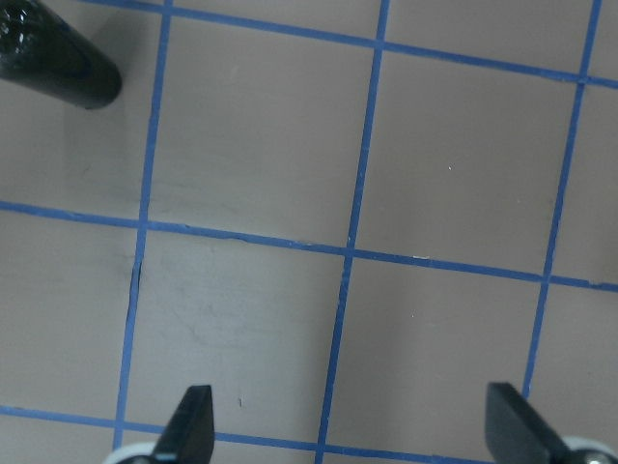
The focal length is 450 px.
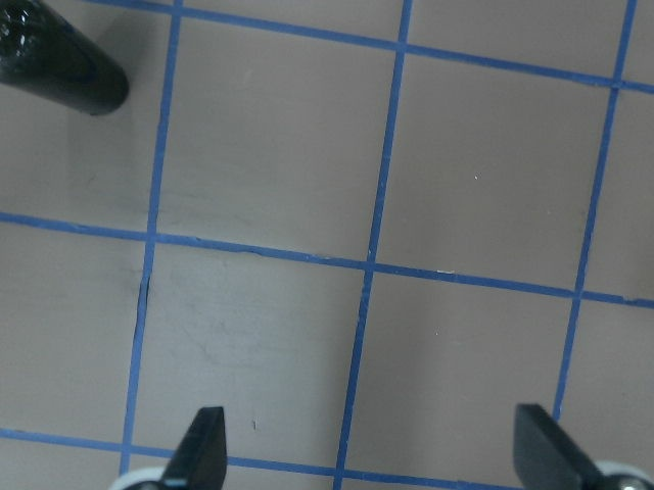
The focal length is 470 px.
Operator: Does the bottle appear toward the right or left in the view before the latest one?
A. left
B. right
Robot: A
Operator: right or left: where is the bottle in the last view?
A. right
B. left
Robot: B
